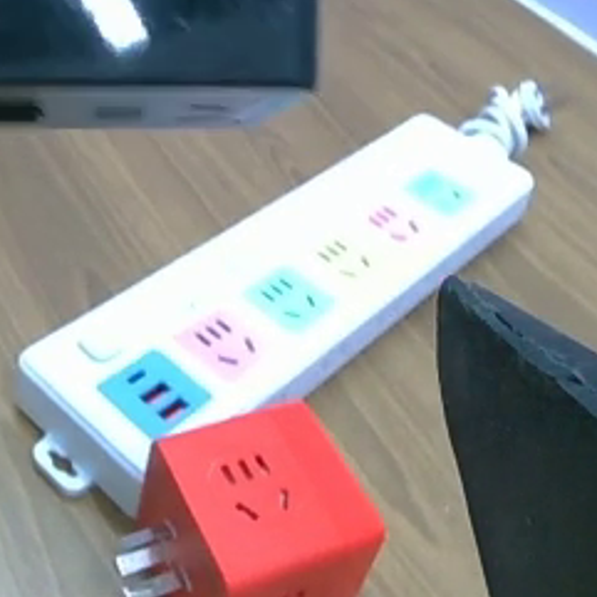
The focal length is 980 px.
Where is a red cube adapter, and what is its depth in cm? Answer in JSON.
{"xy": [256, 551], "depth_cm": 29.7}
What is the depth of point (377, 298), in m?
0.437
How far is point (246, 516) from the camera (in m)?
0.306
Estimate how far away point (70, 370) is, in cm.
38.0
